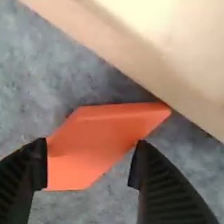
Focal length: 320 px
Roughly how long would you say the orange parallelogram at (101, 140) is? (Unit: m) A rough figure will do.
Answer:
0.05
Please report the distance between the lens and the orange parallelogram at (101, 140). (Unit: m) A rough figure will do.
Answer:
0.12
